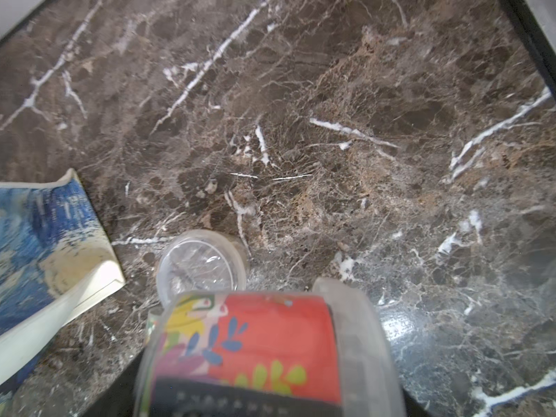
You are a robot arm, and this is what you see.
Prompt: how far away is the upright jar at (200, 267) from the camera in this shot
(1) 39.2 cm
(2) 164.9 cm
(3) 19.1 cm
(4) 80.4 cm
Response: 3

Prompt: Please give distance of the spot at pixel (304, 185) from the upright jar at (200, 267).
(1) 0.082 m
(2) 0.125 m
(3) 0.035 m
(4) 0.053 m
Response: 2

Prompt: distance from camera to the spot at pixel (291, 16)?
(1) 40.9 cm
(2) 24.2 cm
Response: 2

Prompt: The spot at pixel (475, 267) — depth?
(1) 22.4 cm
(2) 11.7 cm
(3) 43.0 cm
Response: 1

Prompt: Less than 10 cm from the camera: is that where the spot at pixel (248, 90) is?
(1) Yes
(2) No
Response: 2

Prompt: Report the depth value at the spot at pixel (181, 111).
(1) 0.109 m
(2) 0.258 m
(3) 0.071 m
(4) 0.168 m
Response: 2

